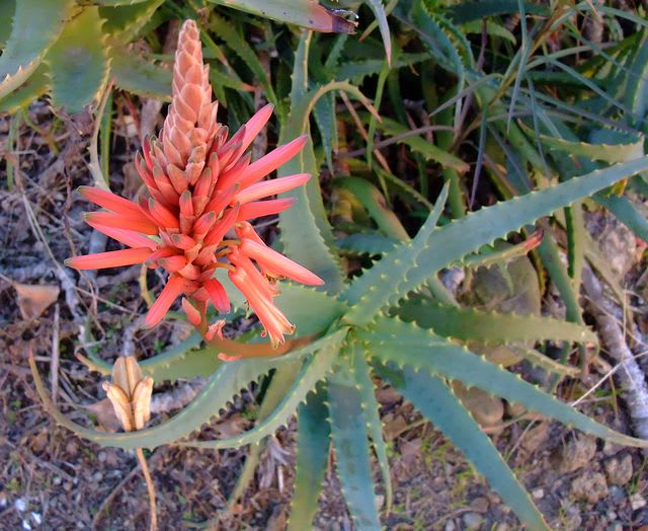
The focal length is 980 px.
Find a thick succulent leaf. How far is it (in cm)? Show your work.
Pixel: (196, 408)
Opposite edges: (75, 433), (342, 338)
Apparent size = √((342 − 75)² + (433 − 338)²) = 283 px
True size ≈ 17.3 cm
Depth = focal length × true size ÷ apparent size = 980 × 17.3 ÷ 283 = 59.9 cm
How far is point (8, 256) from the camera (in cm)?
79.8
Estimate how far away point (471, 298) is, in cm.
78.3
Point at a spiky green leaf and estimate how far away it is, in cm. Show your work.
Pixel: (79, 62)
Opposite edges: (70, 111), (88, 7)
Apparent size = √((88 − 70)² + (111 − 7)²) = 106 px
True size ≈ 6.7 cm
Depth = focal length × true size ÷ apparent size = 980 × 6.7 ÷ 106 = 61.9 cm
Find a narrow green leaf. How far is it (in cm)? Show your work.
Pixel: (489, 323)
Opposite edges: (398, 311), (596, 339)
Apparent size = √((596 − 398)² + (339 − 311)²) = 200 px
True size ≈ 13.3 cm
Depth = focal length × true size ÷ apparent size = 980 × 13.3 ÷ 200 = 65.2 cm
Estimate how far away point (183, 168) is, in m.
0.44
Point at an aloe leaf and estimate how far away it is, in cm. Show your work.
Pixel: (308, 197)
Opposite edges: (302, 36), (326, 290)
Apparent size = √((326 − 302)² + (290 − 36)²) = 255 px
True size ≈ 16.7 cm
Depth = focal length × true size ÷ apparent size = 980 × 16.7 ÷ 255 = 64.2 cm
